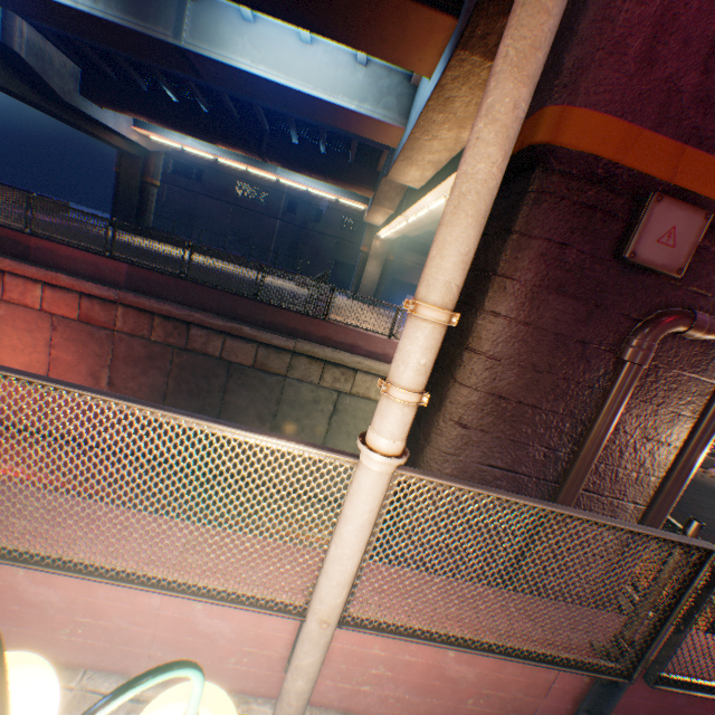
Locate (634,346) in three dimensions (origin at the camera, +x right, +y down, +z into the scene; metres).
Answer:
(2.63, -0.10, 3.40)

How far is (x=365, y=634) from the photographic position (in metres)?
2.58

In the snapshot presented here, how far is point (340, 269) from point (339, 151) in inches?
1018

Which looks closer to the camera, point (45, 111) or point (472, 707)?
point (472, 707)

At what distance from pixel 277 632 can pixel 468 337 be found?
3049 millimetres

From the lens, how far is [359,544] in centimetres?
203

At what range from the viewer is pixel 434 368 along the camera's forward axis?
4.55 m

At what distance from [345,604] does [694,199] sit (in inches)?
178

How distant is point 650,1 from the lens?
289 centimetres

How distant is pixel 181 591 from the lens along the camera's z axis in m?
2.17

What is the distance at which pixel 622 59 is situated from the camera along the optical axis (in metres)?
2.99

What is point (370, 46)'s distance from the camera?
786 centimetres

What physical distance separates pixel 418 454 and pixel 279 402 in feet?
32.1

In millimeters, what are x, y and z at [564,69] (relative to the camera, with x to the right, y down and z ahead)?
(1819, -2526, 3139)

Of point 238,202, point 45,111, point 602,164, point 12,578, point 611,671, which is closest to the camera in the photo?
point 12,578

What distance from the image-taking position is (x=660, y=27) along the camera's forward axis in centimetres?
293

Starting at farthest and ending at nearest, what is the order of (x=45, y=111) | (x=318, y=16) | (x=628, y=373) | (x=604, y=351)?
(x=45, y=111) → (x=318, y=16) → (x=604, y=351) → (x=628, y=373)

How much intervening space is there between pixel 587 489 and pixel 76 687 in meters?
4.93

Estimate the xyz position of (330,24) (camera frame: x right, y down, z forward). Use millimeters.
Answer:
(-576, -7022, 7527)

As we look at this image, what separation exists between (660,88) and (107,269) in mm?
14181

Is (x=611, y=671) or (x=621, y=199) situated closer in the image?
(x=611, y=671)

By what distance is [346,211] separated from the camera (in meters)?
42.3
